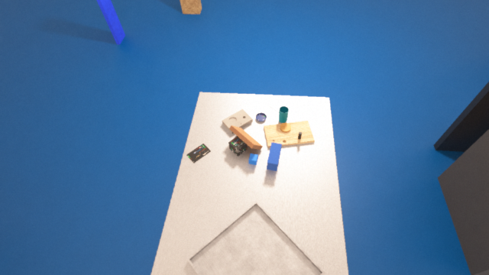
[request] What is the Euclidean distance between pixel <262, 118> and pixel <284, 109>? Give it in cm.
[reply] 10.4
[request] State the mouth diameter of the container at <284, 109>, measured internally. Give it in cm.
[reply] 3.9
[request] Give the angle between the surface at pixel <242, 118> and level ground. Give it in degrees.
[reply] 1
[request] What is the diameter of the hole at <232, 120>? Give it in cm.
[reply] 3.5
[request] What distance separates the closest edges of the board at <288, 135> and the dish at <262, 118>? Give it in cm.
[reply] 2.5
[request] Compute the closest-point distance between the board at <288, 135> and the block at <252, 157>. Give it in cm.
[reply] 6.7
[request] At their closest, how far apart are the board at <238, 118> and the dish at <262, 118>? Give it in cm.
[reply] 1.6
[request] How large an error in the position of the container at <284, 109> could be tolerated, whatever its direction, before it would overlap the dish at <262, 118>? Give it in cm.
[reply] 5.0
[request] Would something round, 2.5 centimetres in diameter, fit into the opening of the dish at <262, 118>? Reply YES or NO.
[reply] YES
